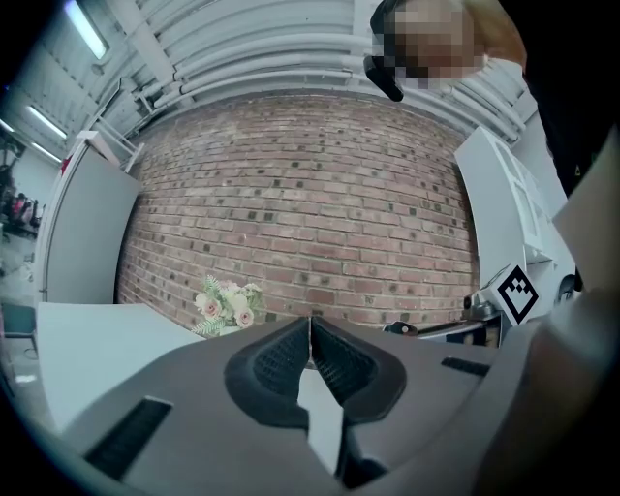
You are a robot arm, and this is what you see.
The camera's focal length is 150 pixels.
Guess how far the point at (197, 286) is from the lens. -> Around 23.0 inches.
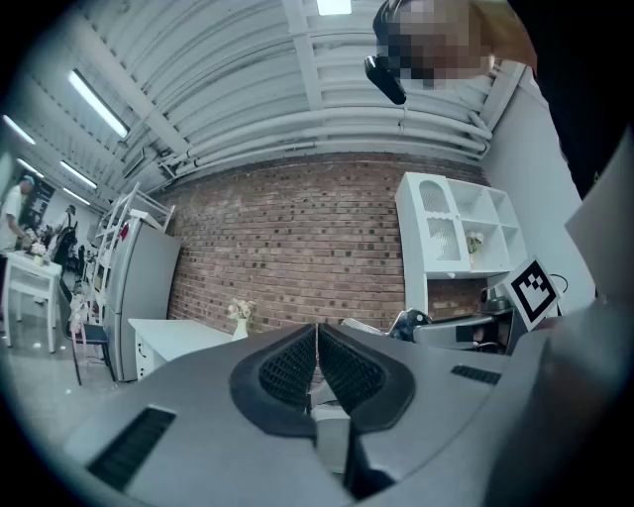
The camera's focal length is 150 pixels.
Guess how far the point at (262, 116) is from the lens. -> Around 54.2 inches.
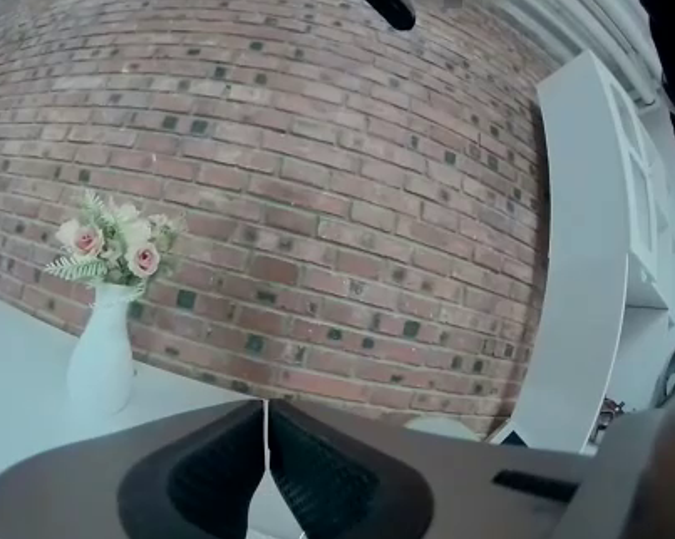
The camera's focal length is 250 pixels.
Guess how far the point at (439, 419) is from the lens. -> Around 26.9 inches.
